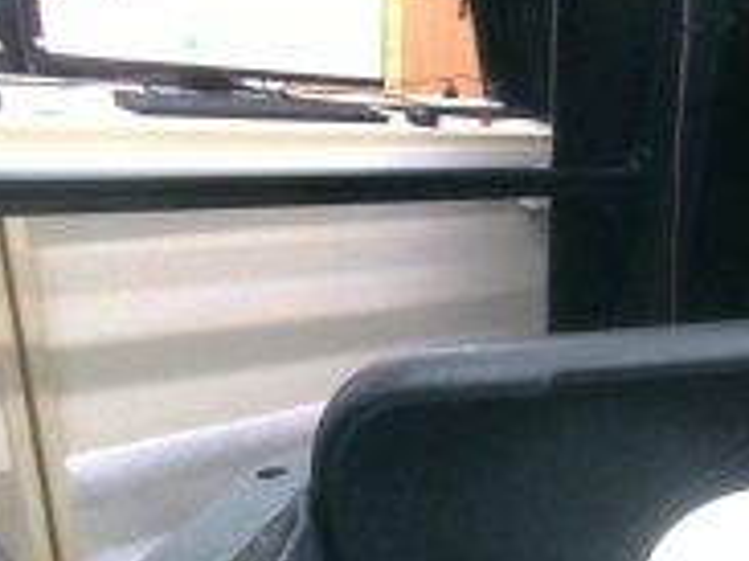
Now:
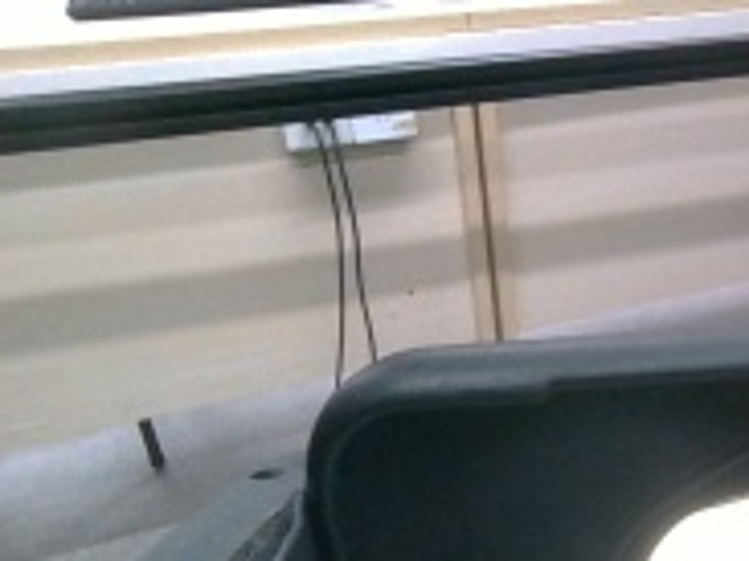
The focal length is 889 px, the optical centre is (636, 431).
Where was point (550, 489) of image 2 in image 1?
moved
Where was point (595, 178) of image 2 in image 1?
[151, 297]
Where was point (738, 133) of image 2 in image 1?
[308, 259]
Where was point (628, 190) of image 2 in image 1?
[190, 310]
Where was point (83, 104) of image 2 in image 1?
out of view
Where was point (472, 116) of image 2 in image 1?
out of view
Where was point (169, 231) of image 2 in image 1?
out of view
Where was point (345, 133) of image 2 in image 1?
out of view
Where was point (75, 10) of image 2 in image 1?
out of view
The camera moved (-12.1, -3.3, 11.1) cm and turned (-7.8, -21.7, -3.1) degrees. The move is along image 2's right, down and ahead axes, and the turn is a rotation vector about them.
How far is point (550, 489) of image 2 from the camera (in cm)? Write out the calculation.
Match in image 1: it moved, so can't triangulate
Depth ≈ 8.0 cm
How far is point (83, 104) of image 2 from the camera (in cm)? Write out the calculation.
Match in image 1: out of view, so can't triangulate
Depth ≈ 73.1 cm
